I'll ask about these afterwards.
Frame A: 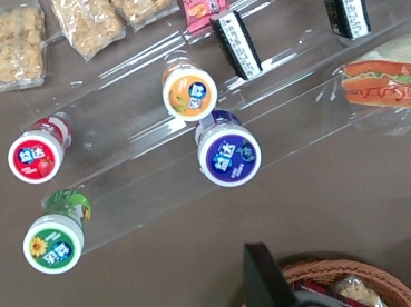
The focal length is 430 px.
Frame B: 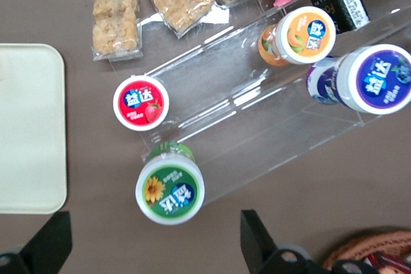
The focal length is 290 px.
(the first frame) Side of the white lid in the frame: left.
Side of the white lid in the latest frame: left.
